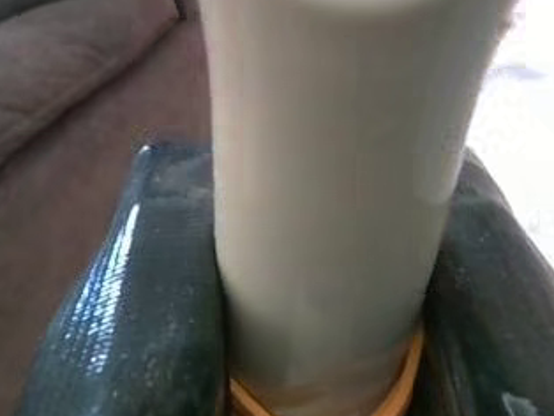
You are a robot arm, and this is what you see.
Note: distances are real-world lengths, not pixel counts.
From the point at (90,131) to the point at (417,344) it is 78 cm.
From where the picture was taken, the point at (415,365) is about 7 cm away.
From the viewpoint of this photo, the point at (191,238) is 7 cm away.
